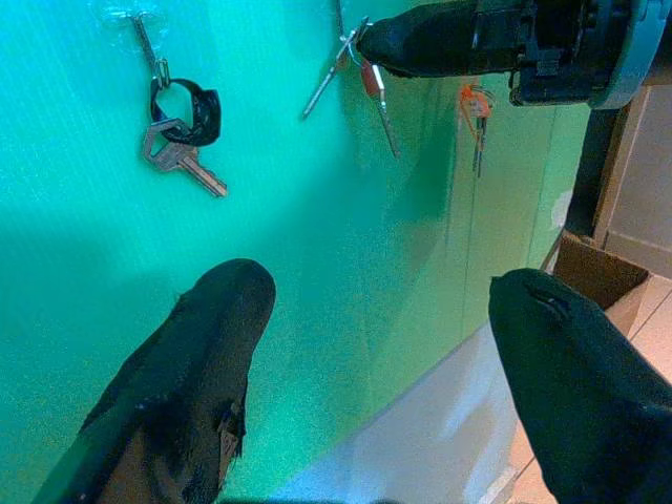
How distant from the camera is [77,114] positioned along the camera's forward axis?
0.456ft

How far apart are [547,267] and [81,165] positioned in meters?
0.482

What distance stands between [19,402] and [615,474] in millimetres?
188

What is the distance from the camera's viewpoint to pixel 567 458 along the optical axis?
2.72 inches

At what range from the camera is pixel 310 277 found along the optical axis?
0.241 metres

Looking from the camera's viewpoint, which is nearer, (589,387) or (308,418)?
(589,387)

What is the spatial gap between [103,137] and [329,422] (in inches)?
9.65

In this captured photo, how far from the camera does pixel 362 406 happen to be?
0.336 meters

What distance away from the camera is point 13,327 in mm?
148

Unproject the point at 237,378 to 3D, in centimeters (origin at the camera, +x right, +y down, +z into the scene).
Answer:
(-1.9, 2.4, 8.1)

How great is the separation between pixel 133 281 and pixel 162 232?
23mm

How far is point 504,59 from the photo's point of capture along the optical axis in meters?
0.167

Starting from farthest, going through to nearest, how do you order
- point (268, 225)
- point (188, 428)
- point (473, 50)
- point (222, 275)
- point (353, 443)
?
point (353, 443)
point (268, 225)
point (473, 50)
point (222, 275)
point (188, 428)

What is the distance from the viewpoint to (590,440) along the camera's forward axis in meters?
0.065

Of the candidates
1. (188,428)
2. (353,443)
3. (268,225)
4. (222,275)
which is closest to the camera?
(188,428)

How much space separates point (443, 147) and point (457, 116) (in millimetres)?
21

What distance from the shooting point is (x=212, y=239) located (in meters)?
0.189

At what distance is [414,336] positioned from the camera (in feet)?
1.139

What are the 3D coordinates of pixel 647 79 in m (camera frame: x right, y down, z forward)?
(0.121, -0.068, 0.168)

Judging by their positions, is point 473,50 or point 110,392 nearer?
point 110,392

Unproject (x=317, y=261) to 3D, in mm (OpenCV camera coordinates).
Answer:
(-12, 6, 242)

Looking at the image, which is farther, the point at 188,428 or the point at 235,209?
the point at 235,209

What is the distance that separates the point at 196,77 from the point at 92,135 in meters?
0.043
